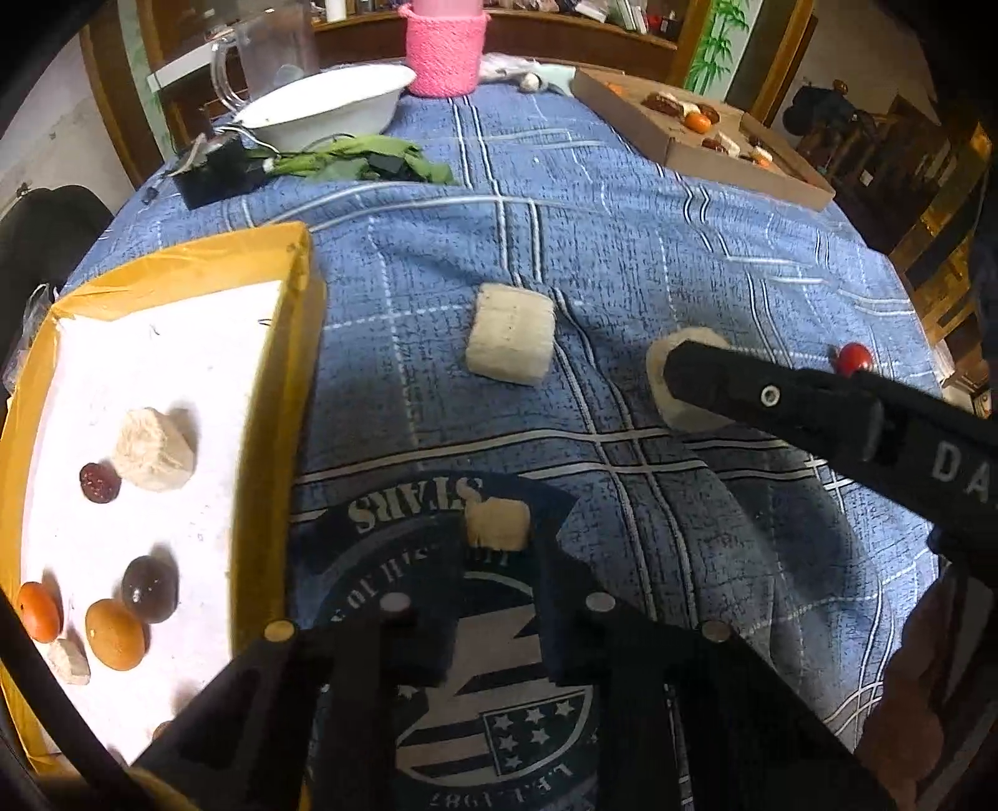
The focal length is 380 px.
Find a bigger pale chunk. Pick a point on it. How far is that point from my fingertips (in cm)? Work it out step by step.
Where the fingertips would meet: at (495, 529), depth ≈ 13.1 cm
Bigger pale chunk: at (510, 340), depth ≈ 13.2 cm
Forward = object depth − fingertip depth = 13.2 − 13.1 = 0.1 cm
Right of the fingertips ≈ 0.5 cm
Down from the fingertips ≈ -6.6 cm
Straight-line distance = √(forward² + right² + down²) = √(0.1² + 0.5² + (-6.6)²) = 6.6 cm
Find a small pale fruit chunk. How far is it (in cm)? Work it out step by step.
Position in the image: (497, 523)
Edges: (464, 521), (529, 527)
Apparent size = √((529 − 464)² + (527 − 521)²) = 65 px
True size ≈ 2.1 cm
Depth = focal length × true size ÷ apparent size = 380 × 2.1 ÷ 65 = 12.3 cm
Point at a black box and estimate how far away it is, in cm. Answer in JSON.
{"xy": [215, 171], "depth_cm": 15.9}
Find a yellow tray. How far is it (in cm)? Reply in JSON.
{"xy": [292, 281], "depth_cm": 12.3}
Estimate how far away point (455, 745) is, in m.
0.098
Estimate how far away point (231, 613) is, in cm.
7.5
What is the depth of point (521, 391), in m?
0.152
